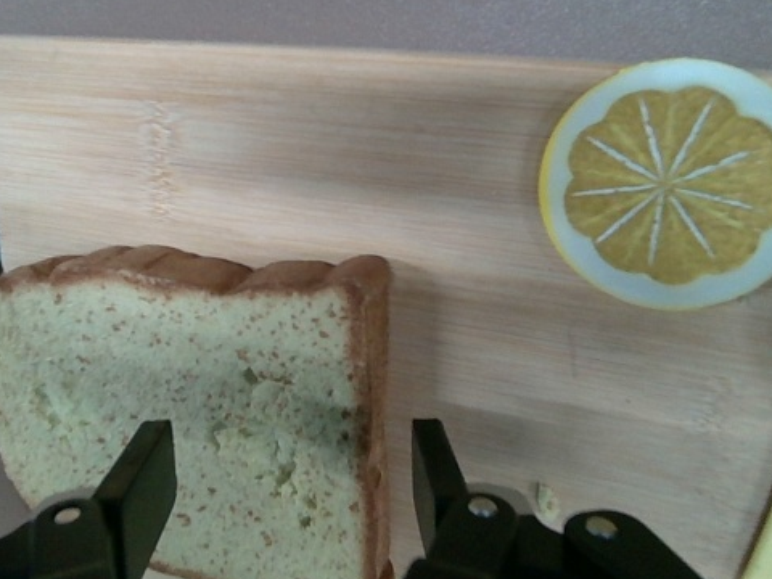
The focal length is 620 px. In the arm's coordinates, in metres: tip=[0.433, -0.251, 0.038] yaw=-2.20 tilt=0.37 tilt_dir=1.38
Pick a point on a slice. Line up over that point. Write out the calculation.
Slice: pixel (262, 364)
Where the gripper would land: (307, 420)
Offset right in the picture ≈ -0.013 m
Offset up in the picture ≈ 0.016 m
Picture right, in the arm's axes = (cos(yaw), sin(yaw)) = (cos(-2.20), sin(-2.20)) = (-0.589, -0.808)
Picture up, in the arm's axes = (-sin(yaw), cos(yaw)) = (0.808, -0.589)
Move = offset right * picture right + offset up * picture up = -0.013 * (-0.589, -0.808) + 0.016 * (0.808, -0.589) = (0.021, 0.001) m
New position = tip + move = (0.433, -0.251) + (0.021, 0.001) = (0.454, -0.250) m
Distance to move = sqrt(0.021^2 + 0.001^2) = 0.021 m
Lined up before the move (within 0.02 m)? 0.021 >= 0.02, so no
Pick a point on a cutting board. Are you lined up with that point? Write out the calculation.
Cutting board: pixel (253, 155)
Where the gripper would land: (307, 420)
Offset right in the picture ≈ -0.022 m
Offset up in the picture ≈ 0.072 m
Picture right, in the arm's axes = (cos(yaw), sin(yaw)) = (cos(-2.20), sin(-2.20)) = (-0.589, -0.808)
Picture up, in the arm's axes = (-sin(yaw), cos(yaw)) = (0.808, -0.589)
Move = offset right * picture right + offset up * picture up = -0.022 * (-0.589, -0.808) + 0.072 * (0.808, -0.589) = (0.071, -0.025) m
New position = tip + move = (0.433, -0.251) + (0.071, -0.025) = (0.504, -0.276) m
Distance to move = sqrt(0.071^2 + (-0.025)^2) = 0.075 m
Lined up (within 0.02 m)? 0.075 >= 0.02, so no
